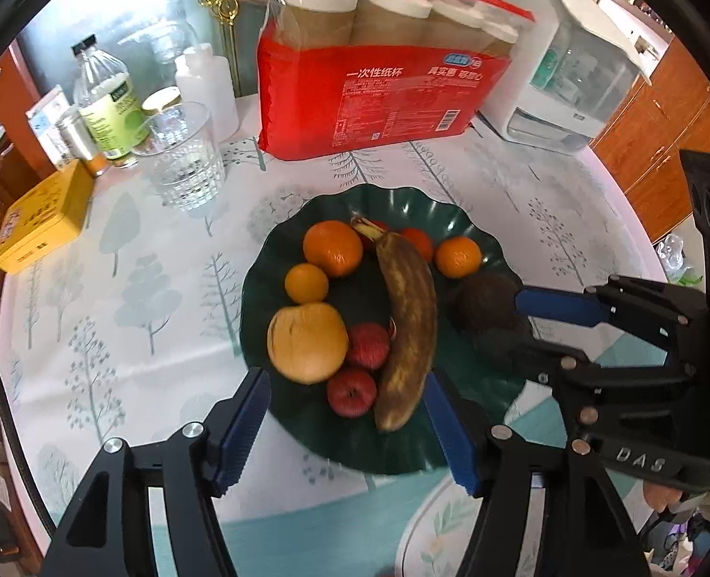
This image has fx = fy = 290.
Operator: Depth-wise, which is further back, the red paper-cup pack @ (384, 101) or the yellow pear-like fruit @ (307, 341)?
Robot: the red paper-cup pack
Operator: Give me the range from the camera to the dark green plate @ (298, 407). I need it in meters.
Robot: 0.188 m
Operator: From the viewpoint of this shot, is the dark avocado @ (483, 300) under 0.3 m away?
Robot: yes
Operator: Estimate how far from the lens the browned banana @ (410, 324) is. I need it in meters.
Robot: 0.199 m
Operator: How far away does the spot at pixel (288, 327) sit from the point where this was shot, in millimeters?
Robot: 175 mm
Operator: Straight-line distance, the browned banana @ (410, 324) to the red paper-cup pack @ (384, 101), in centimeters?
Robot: 21.6 cm
